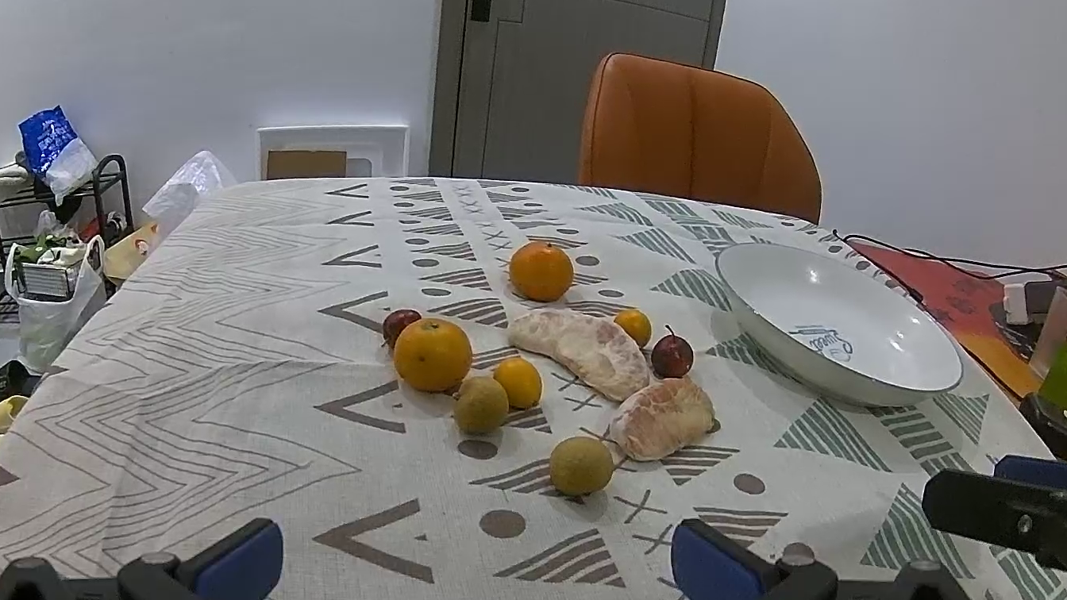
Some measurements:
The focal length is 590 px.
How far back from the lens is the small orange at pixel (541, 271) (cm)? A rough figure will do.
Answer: 38 cm
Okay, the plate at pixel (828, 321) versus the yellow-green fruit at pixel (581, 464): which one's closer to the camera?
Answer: the yellow-green fruit
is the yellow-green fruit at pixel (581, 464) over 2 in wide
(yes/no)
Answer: no
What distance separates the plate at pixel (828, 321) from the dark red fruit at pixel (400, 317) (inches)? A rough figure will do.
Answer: 13 in
